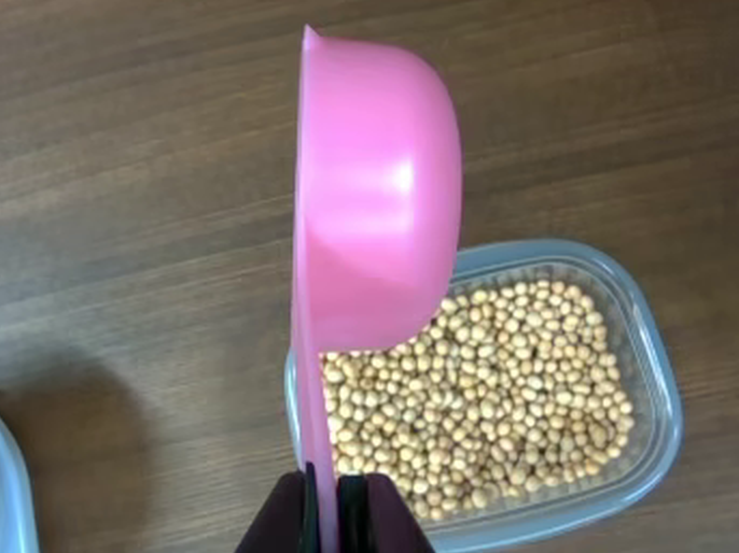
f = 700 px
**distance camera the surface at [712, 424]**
Its depth is about 35.6 cm.

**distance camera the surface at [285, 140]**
Its depth is about 40.7 cm.

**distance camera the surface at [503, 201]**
Its depth is about 38.7 cm.

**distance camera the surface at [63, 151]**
Its depth is about 42.0 cm.

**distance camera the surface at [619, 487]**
Its depth is about 29.3 cm.

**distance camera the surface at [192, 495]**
Its depth is about 37.3 cm.

